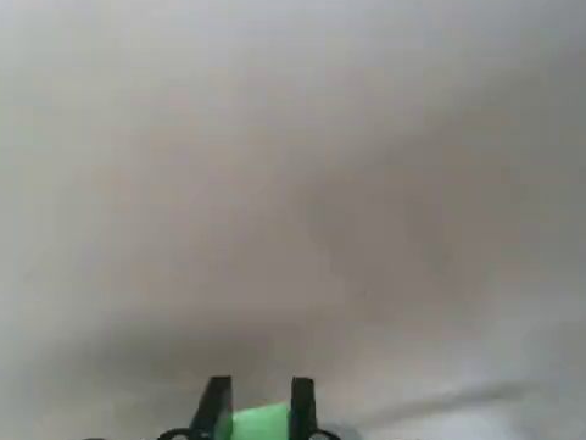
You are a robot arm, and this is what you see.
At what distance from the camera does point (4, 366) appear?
Around 28.5 cm.
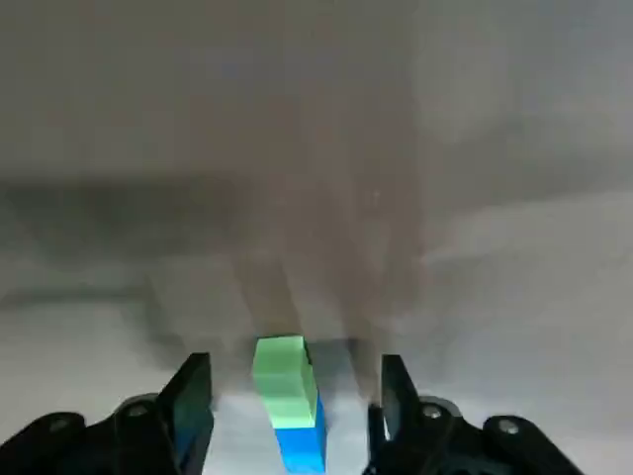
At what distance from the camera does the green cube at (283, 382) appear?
Around 14.8 cm.
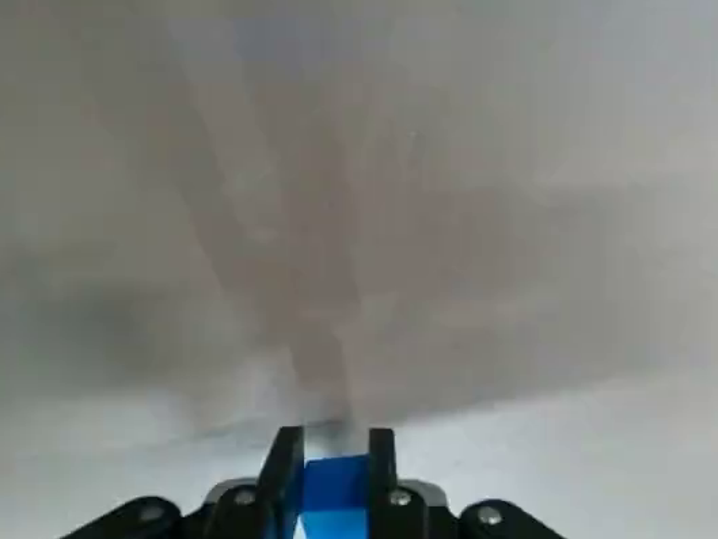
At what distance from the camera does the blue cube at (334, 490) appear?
Around 14.2 cm.
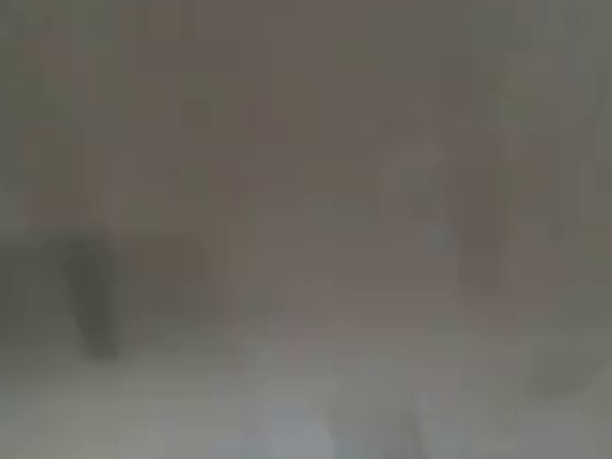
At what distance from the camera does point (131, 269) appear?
Around 15.1 cm.
